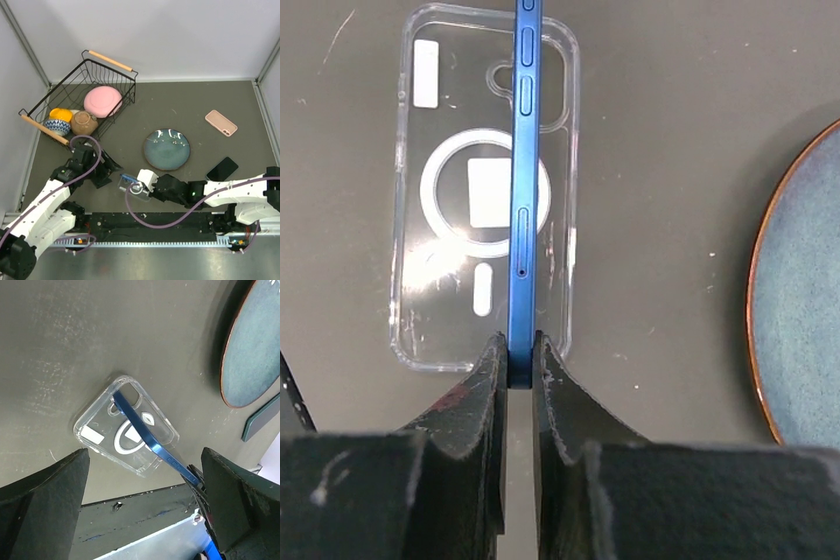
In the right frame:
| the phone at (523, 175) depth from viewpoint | 5.0 inches. |
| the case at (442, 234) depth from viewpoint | 7.5 inches. |
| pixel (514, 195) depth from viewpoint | 5.0 inches. |
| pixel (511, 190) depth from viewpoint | 5.0 inches. |
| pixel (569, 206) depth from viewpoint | 8.1 inches. |
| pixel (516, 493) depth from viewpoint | 7.6 inches. |
